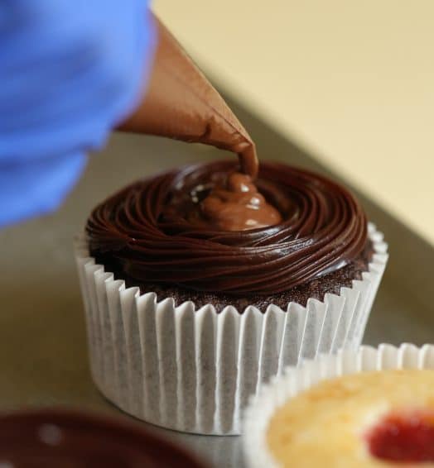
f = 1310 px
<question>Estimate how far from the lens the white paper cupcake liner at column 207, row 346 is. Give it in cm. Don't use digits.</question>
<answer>Twenty-eight centimetres</answer>
